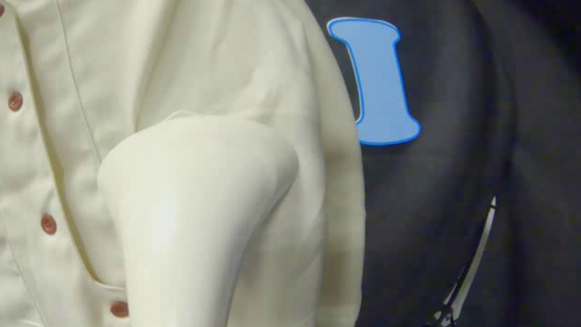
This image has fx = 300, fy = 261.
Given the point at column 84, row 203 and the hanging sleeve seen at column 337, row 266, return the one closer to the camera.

It looks like the point at column 84, row 203 is nearer.

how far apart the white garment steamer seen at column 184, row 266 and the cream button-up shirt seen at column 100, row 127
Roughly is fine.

Best guess: 11 cm.

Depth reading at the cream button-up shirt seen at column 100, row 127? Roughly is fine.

It's about 15 cm away.

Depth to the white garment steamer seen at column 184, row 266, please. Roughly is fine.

It's about 10 cm away.

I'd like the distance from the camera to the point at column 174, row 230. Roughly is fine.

Around 10 cm.

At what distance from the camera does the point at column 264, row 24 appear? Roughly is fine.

18 cm, roughly.

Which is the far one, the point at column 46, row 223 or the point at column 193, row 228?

The point at column 46, row 223, by depth.

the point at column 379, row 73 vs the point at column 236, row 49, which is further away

The more distant is the point at column 379, row 73.

